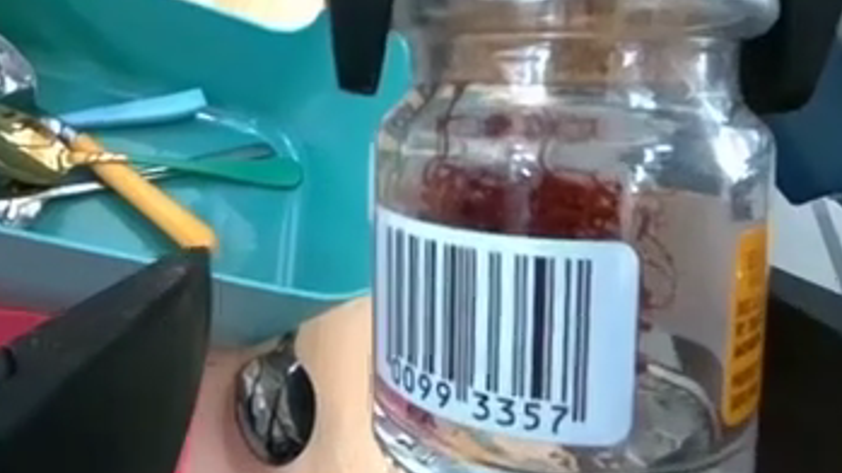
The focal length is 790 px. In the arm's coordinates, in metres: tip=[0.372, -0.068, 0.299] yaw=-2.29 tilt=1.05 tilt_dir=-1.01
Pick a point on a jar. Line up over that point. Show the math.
Jar: at (582, 220)
Spot straight below the gripper: (452, 276)
Gap right in the picture: about -0.013 m, after correcting for the viewing angle (in raw pixels, the point is right of the landing spot)
Gap up in the picture: about -0.017 m, after correcting for the viewing angle (in raw pixels, the point is above the landing spot)
Picture right, in the arm's axes = (cos(yaw), sin(yaw)) = (cos(-2.29), sin(-2.29)) = (-0.659, -0.752)
Picture up, in the arm's axes = (-sin(yaw), cos(yaw)) = (0.752, -0.659)
Move = gap right * picture right + gap up * picture up = -0.013 * (-0.659, -0.752) + (-0.017) * (0.752, -0.659) = (-0.004, 0.021) m
New position = tip + move = (0.372, -0.068) + (-0.004, 0.021) = (0.368, -0.047) m
Length of the move = sqrt((-0.004)^2 + 0.021^2) = 0.021 m
Lined up before the move (within 0.02 m)? 0.021 >= 0.02, so no
